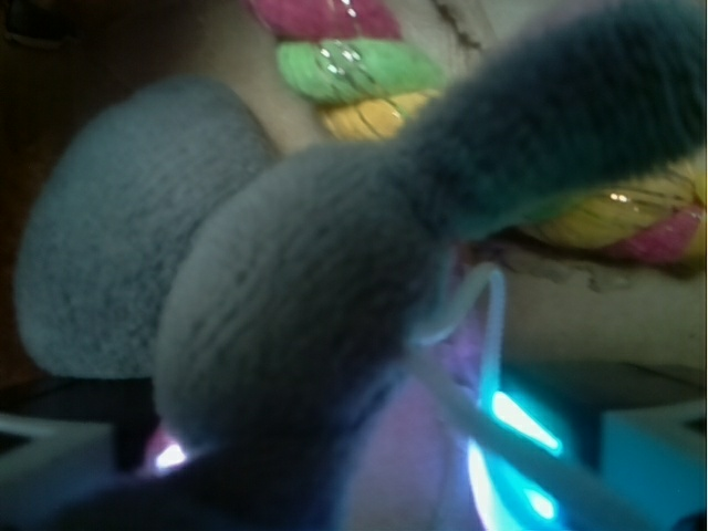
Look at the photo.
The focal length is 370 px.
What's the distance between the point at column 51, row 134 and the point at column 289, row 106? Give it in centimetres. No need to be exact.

6

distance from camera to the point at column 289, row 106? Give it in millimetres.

69

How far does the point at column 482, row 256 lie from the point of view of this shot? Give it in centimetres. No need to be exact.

6

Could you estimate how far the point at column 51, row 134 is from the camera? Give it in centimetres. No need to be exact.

8

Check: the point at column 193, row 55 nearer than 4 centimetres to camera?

nope

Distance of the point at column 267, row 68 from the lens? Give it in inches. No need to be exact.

3

